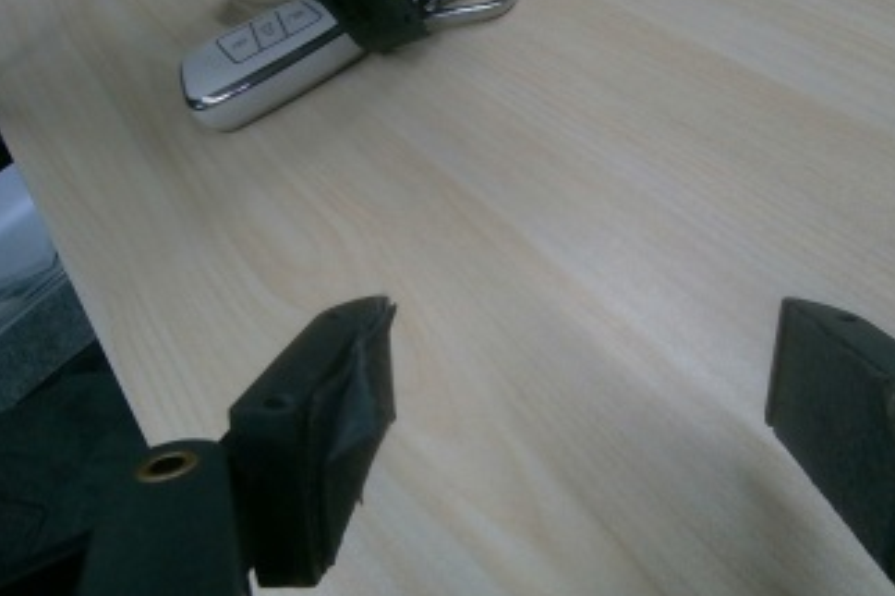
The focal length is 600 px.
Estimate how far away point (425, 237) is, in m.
0.17
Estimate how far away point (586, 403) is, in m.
0.14
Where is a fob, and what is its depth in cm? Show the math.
Location: (264, 65)
Opposite edges: (188, 104), (336, 22)
Apparent size = sqrt((336 - 188)^2 + (104 - 22)^2) = 169 px
True size ≈ 5.8 cm
Depth = focal length * true size / apparent size = 600 * 5.8 / 169 = 20.6 cm
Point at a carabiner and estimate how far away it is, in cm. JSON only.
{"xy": [439, 15], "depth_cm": 21.2}
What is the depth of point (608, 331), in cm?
14.7
